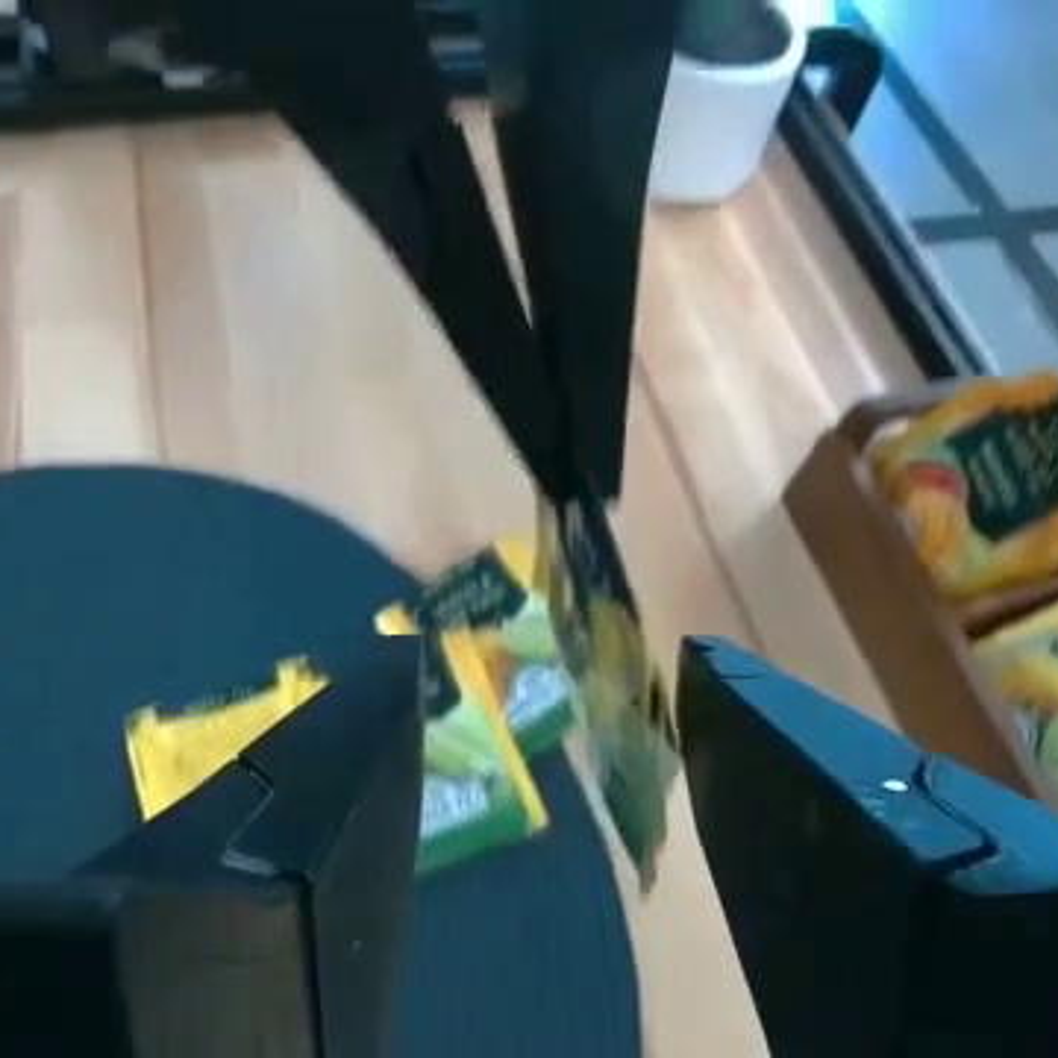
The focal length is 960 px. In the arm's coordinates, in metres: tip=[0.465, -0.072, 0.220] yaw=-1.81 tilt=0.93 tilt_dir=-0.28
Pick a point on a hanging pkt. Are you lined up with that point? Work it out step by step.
Hanging pkt: at (606, 686)
Spot straight below the gripper: (473, 973)
Error right in the picture ≈ 0.008 m
Error up in the picture ≈ 0.007 m
Picture right, in the arm's axes = (cos(yaw), sin(yaw)) = (cos(-1.81), sin(-1.81)) = (-0.237, -0.972)
Picture up, in the arm's axes = (-sin(yaw), cos(yaw)) = (0.972, -0.237)
Move = error right × picture right + error up × picture up = 0.008 × (-0.237, -0.972) + 0.007 × (0.972, -0.237) = (0.005, -0.009) m
Goal = tip + move = (0.465, -0.072) + (0.005, -0.009) = (0.470, -0.081) m
Length of the move = √(0.005² + (-0.009)²) = 0.010 m
Lined up (within 0.02 m)? 0.010 < 0.02, so yes
